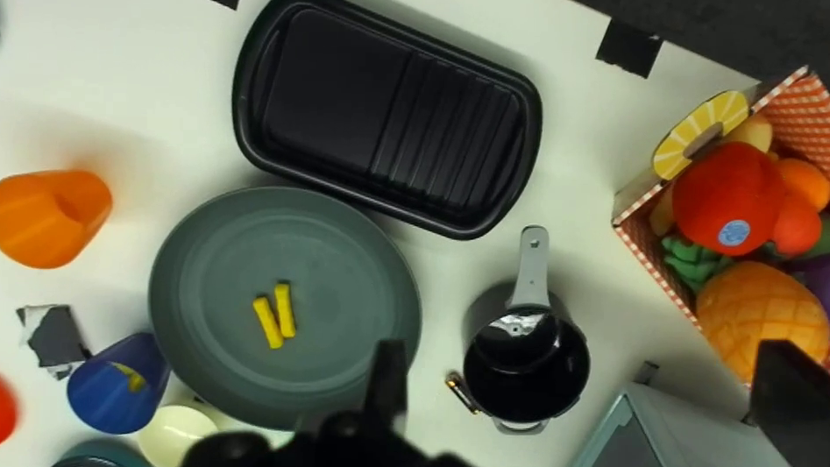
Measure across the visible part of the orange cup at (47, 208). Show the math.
Real size ~ 7.9 cm
Endpoints: (47, 172), (47, 268)
Size in the image = 268 - 172 = 96 px
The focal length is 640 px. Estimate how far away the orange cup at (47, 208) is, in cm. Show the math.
Distance = focal length * real size / size in the image = 640 * 7.9 / 96 = 52.7 cm
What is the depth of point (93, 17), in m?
0.526
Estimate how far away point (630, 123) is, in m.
0.568
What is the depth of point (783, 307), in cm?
47.0
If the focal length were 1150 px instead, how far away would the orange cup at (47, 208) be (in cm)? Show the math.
Distance = focal length * real size / size in the image = 1150 * 7.9 / 96 = 94.6 cm
